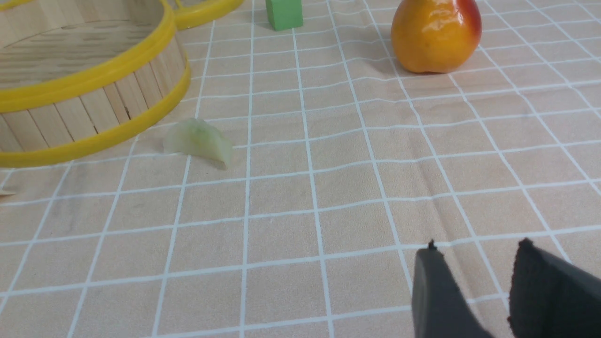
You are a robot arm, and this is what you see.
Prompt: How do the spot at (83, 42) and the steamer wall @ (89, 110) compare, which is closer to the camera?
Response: steamer wall @ (89, 110)

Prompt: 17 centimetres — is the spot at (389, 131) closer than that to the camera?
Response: no

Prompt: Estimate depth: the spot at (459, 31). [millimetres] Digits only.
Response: 366

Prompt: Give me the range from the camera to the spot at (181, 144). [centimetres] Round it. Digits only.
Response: 34

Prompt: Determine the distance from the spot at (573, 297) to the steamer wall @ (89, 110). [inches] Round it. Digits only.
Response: 14

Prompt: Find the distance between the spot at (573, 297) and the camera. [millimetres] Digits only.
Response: 86

